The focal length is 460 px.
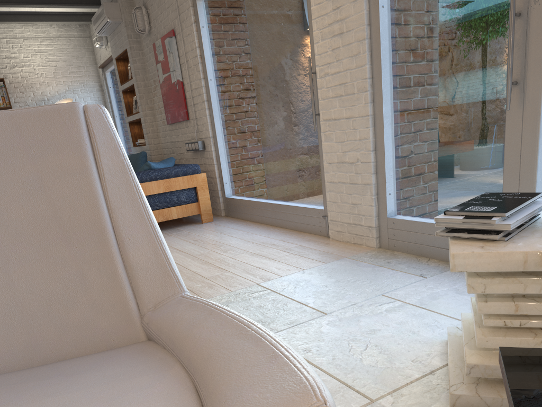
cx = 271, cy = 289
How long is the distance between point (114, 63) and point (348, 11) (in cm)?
514

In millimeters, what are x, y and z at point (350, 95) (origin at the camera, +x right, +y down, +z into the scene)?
(530, -1293, 3072)

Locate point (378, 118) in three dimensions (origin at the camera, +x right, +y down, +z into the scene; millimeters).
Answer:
(689, -1099, 2965)

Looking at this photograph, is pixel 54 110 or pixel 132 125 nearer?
pixel 54 110

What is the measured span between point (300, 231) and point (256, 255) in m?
0.76

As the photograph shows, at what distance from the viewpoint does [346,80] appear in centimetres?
307

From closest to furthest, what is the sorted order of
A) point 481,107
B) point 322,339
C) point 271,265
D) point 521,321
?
point 521,321, point 322,339, point 481,107, point 271,265

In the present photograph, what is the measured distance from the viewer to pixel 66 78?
26.8 feet

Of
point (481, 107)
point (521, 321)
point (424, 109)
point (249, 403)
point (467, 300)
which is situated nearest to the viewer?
point (249, 403)

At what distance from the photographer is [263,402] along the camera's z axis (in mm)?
648

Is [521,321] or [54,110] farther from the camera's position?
[521,321]

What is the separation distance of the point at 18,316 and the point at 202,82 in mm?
4445

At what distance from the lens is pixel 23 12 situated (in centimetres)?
707

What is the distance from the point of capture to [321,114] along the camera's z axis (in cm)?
339

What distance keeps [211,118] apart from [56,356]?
4385 mm

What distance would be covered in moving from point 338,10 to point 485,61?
1112 mm

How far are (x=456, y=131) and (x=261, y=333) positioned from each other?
2.24m

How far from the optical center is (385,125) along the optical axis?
295 centimetres

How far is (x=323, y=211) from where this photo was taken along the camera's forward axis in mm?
3738

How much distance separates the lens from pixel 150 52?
19.6 feet

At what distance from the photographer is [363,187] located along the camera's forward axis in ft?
10.5

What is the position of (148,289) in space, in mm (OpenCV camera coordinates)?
(-303, 0, 1147)

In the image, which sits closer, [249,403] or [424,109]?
[249,403]
